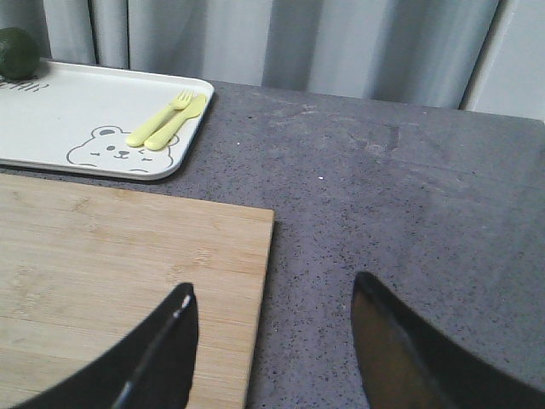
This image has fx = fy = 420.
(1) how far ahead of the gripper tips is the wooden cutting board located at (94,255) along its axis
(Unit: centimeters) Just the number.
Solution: 19.8
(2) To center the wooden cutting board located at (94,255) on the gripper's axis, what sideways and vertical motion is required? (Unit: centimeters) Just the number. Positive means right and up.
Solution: -14.4, -9.2
